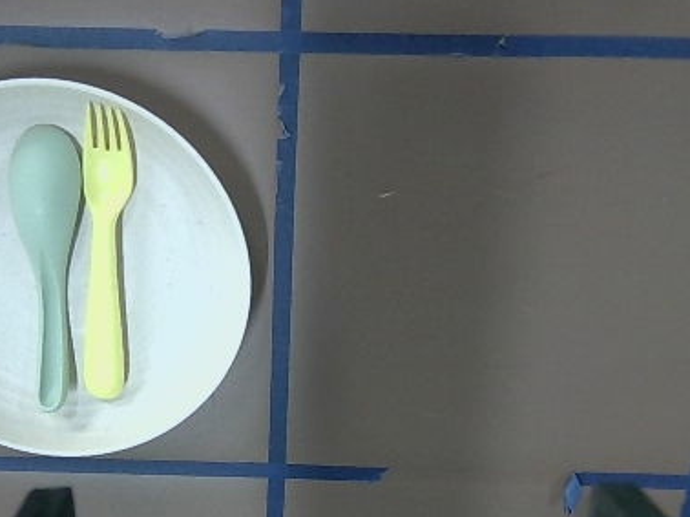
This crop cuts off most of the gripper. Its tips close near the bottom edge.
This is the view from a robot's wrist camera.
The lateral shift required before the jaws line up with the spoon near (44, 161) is 12.5 centimetres to the left.
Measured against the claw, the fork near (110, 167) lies left.
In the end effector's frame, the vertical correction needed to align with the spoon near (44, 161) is 5.0 centimetres up.
